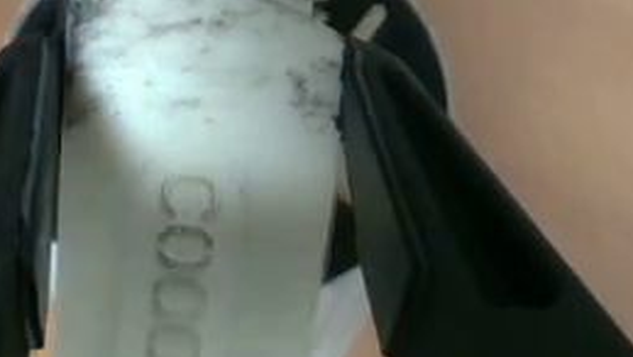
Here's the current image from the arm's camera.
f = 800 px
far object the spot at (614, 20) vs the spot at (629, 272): the spot at (614, 20)
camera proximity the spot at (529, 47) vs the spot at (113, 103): the spot at (113, 103)
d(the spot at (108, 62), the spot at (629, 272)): 39 cm
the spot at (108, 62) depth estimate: 12 cm
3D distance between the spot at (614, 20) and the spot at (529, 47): 6 cm
